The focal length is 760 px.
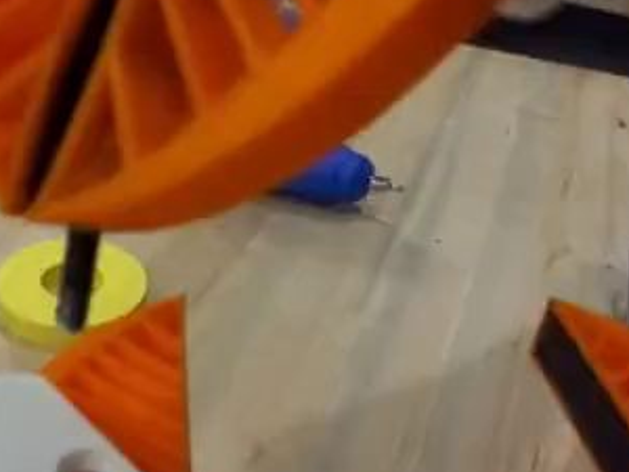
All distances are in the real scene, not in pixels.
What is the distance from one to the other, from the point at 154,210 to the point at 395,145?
590 mm

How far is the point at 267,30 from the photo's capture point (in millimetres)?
100

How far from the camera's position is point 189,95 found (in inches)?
4.28

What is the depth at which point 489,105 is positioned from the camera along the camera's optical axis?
789 mm

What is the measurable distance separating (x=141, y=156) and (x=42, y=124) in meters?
0.023

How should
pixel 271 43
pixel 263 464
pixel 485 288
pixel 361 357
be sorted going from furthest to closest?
pixel 485 288 > pixel 361 357 > pixel 263 464 > pixel 271 43

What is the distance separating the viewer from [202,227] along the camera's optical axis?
528 millimetres

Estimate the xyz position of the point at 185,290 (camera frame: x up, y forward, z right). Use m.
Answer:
(-0.033, 0.464, -0.079)

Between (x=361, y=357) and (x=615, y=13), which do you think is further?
(x=615, y=13)

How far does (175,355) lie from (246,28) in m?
0.066

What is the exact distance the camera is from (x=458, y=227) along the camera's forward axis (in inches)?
22.77

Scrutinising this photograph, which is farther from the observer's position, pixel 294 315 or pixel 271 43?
pixel 294 315

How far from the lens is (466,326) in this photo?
0.478m

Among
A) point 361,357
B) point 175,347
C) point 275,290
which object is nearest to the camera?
point 175,347

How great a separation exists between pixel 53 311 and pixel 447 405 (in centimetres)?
21.8

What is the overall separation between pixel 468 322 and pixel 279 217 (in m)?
0.154

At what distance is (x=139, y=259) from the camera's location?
48.5 cm

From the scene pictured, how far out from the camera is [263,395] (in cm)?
39.9

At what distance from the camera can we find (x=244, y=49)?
0.098 metres

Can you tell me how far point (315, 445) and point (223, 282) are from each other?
14.0 centimetres

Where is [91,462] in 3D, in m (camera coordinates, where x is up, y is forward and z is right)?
(-0.033, 0.107, -0.033)

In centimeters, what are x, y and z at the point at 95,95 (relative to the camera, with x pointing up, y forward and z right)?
(1.9, 10.2, -3.0)

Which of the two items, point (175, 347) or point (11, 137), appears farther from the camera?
point (175, 347)
